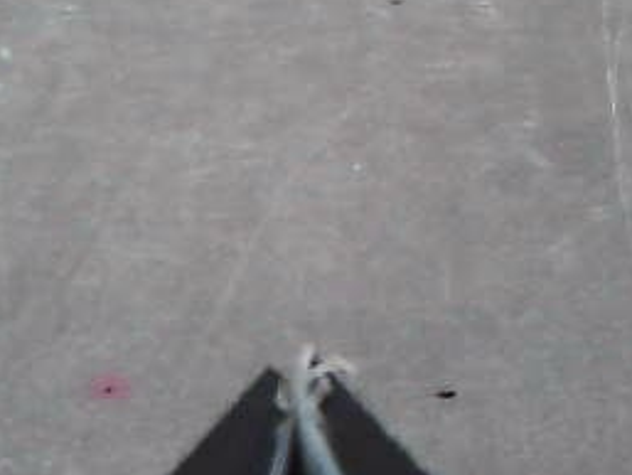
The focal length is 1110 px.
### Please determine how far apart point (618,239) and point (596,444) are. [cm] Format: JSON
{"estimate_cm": 8.8}

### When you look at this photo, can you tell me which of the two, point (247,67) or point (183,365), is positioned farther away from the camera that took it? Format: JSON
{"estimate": "point (247,67)"}

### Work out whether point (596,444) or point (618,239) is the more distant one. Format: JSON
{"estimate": "point (618,239)"}

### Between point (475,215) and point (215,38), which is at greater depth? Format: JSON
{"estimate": "point (215,38)"}

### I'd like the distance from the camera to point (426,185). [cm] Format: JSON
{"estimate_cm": 37.2}

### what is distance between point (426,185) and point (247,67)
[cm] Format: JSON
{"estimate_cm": 10.3}

